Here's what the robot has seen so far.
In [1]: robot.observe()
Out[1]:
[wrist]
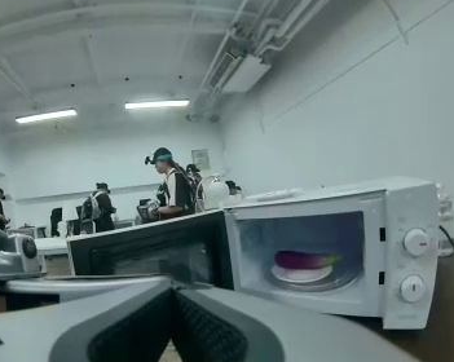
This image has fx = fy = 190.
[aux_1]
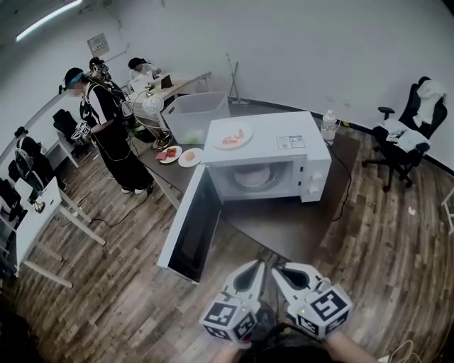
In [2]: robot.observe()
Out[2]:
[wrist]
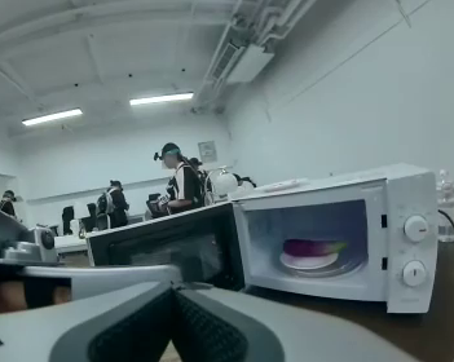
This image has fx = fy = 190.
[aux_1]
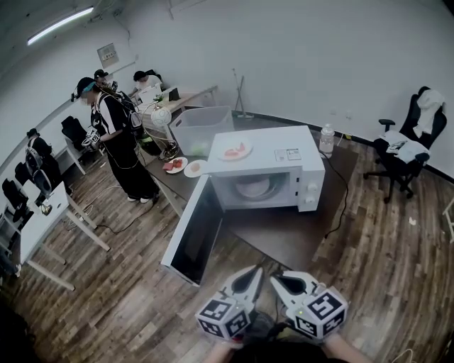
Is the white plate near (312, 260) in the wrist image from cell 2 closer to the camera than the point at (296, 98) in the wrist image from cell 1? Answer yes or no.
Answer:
yes
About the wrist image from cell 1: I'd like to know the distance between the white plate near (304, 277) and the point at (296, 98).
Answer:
around 2.86 m
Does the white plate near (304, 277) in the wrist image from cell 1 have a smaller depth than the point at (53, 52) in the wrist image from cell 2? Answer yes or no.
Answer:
yes
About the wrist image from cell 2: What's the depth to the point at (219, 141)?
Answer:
around 4.70 m
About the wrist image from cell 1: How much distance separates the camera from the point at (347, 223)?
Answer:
around 0.55 m
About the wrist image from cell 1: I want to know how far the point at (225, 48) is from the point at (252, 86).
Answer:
around 1.16 m
